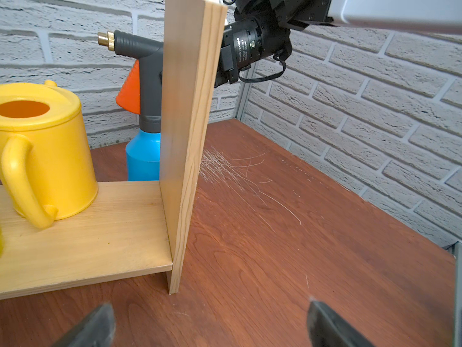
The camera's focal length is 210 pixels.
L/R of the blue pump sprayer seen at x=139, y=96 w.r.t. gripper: left
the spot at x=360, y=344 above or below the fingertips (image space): below
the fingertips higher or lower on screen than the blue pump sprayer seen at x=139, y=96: lower
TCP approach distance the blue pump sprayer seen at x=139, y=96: 26 centimeters
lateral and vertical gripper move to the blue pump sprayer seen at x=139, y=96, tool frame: left: 10 centimeters, up: 7 centimeters
